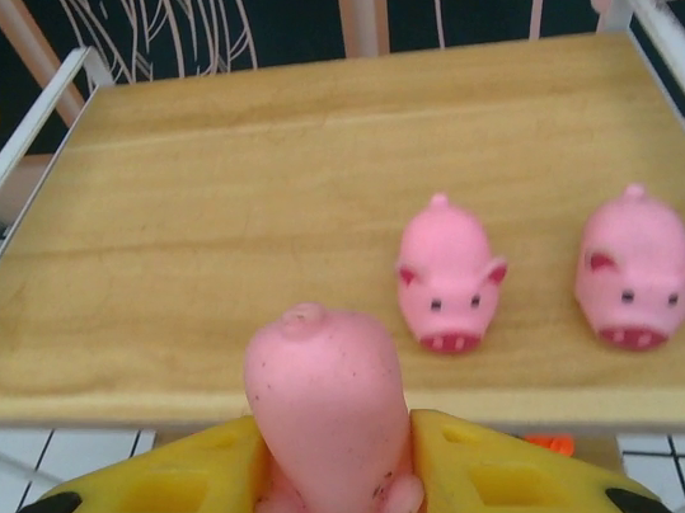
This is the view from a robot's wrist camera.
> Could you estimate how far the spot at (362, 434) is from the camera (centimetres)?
7.8 centimetres.
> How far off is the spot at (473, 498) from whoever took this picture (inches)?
2.4 inches.
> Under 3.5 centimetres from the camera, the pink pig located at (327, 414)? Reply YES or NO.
NO.
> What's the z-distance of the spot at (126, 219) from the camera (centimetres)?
21.8 centimetres.
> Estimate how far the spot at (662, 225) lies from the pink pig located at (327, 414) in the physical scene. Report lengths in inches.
4.8 inches.
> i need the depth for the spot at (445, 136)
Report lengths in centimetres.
22.4 centimetres.
